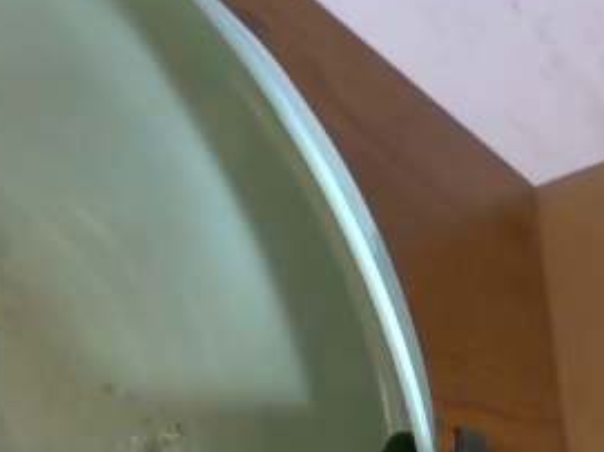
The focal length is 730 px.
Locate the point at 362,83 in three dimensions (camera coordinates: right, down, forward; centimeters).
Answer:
(5.5, -12.4, 63.2)

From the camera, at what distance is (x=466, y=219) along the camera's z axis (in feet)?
2.278

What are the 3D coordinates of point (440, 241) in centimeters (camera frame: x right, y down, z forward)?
(12.6, 1.4, 64.4)

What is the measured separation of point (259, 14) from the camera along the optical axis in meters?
0.555

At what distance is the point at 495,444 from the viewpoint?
1.985ft

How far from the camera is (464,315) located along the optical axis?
0.633m

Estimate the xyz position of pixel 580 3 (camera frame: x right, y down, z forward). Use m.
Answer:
(0.242, -0.194, 0.597)

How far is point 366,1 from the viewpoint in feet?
2.023

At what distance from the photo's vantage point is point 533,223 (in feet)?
2.665

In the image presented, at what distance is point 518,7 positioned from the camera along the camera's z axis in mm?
606

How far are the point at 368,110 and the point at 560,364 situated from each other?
34.6 centimetres

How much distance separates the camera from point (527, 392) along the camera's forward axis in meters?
0.675

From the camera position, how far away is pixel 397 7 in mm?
618
